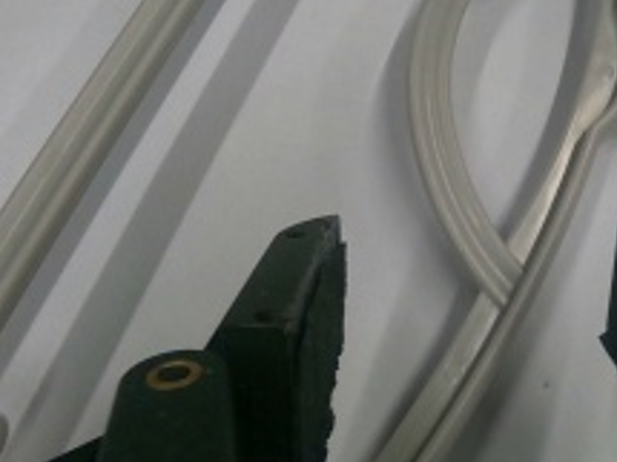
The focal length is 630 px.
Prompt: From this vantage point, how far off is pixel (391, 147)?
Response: around 15.0 centimetres

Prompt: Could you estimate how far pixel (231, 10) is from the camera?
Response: around 17.4 centimetres

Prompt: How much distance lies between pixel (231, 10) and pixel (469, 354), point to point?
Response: around 11.1 centimetres

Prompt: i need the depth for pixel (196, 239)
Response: around 14.8 centimetres

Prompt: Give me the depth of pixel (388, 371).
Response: around 12.9 centimetres

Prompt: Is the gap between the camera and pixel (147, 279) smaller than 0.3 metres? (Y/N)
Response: Y

